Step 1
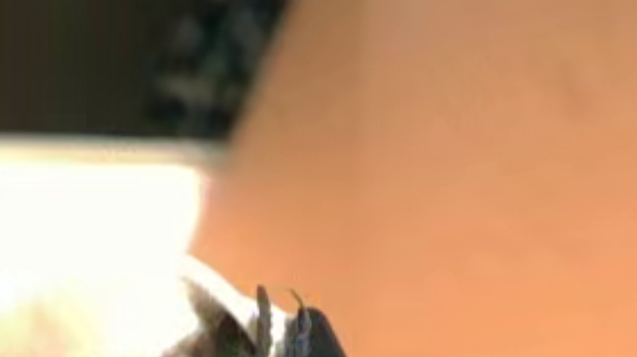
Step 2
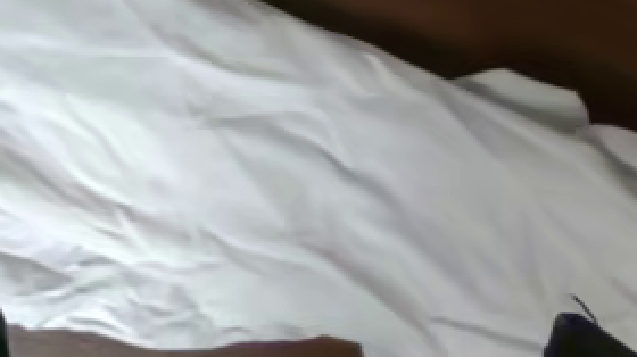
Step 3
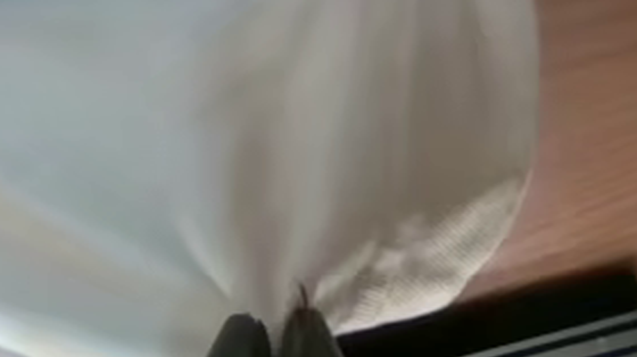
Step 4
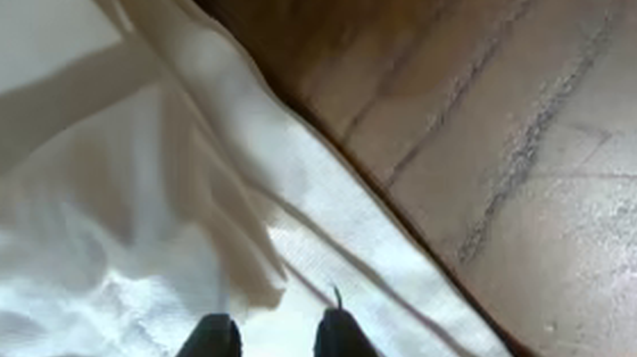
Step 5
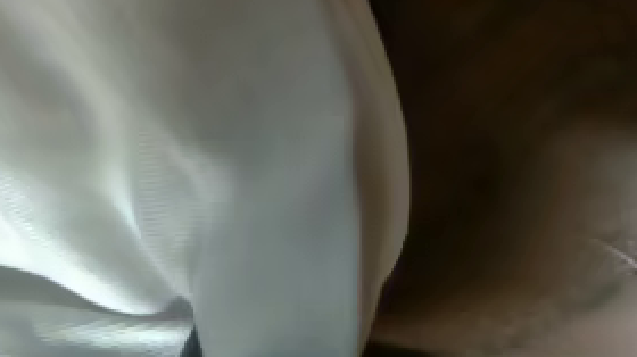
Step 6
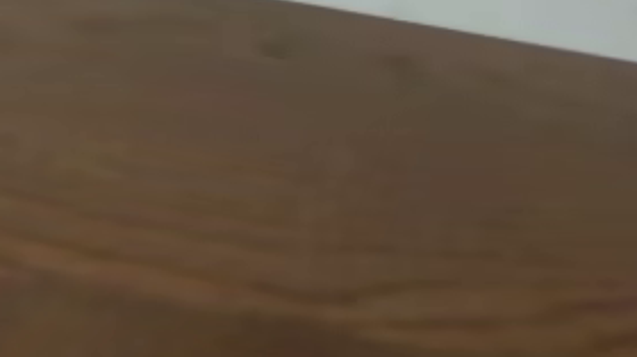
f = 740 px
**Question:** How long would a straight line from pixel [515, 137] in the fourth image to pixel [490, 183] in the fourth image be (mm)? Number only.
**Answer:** 9

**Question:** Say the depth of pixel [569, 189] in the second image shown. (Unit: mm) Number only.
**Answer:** 353

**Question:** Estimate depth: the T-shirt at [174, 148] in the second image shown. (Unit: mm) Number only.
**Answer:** 350

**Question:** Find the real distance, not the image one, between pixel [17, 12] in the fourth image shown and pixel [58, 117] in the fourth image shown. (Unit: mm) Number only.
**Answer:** 20

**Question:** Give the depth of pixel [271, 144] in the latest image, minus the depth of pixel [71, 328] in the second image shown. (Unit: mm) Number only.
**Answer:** 69

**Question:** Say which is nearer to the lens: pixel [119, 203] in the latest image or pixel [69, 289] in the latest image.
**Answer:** pixel [69, 289] in the latest image

